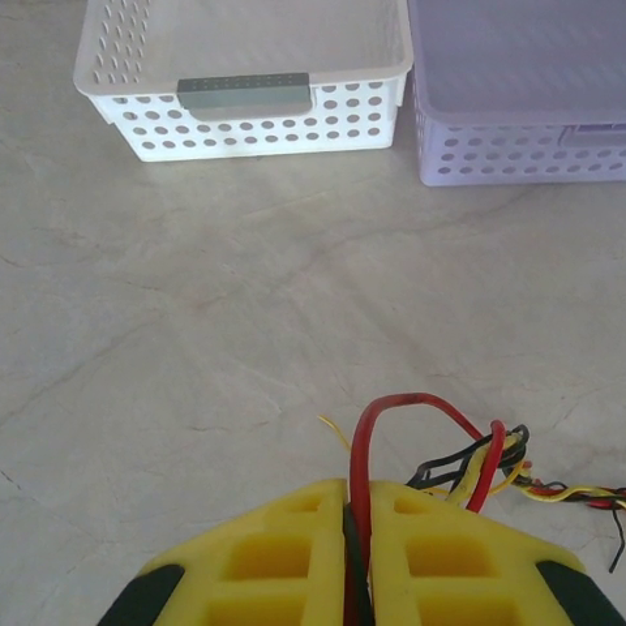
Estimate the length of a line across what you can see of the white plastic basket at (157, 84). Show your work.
True span ~ 20.1 cm
Edges: (74, 80), (403, 80)
Span in pixels = 403 - 74 = 329 px
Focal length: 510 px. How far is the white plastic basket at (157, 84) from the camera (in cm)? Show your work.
Distance = focal length * true span / span in pixels = 510 * 20.1 / 329 = 31.2 cm
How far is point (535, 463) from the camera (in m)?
0.301
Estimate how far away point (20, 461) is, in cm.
30.6
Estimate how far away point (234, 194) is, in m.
0.374
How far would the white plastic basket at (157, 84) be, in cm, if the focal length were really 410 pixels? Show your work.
Distance = focal length * true span / span in pixels = 410 * 20.1 / 329 = 25.0 cm
